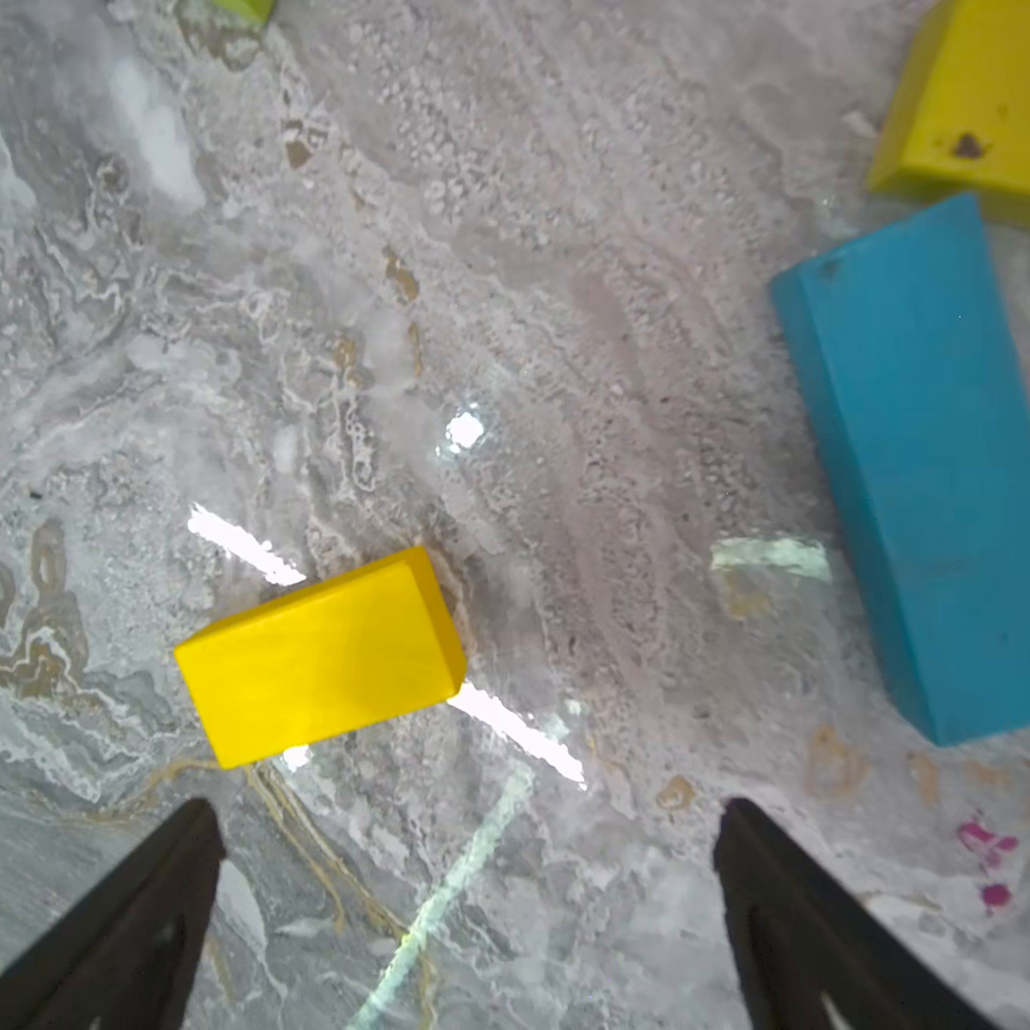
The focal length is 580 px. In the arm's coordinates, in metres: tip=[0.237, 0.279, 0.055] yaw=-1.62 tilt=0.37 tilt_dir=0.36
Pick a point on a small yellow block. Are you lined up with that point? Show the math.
Small yellow block: pixel (322, 657)
Spot straight below the gripper: (492, 707)
Gap right in the picture ≈ -0.036 m
Gap up in the picture ≈ 0.015 m
Picture right, in the arm's axes = (cos(yaw), sin(yaw)) = (cos(-1.62), sin(-1.62)) = (-0.049, -0.999)
Picture up, in the arm's axes = (-sin(yaw), cos(yaw)) = (0.999, -0.049)
Move = gap right · picture right + gap up · picture up = -0.036 · (-0.049, -0.999) + 0.015 · (0.999, -0.049) = (0.017, 0.035) m
Target = tip + move = (0.237, 0.279) + (0.017, 0.035) = (0.254, 0.314) m
Distance to move = √(0.017² + 0.035²) = 0.039 m
Lined up (within 0.02 m)? 0.039 ≥ 0.02, so no
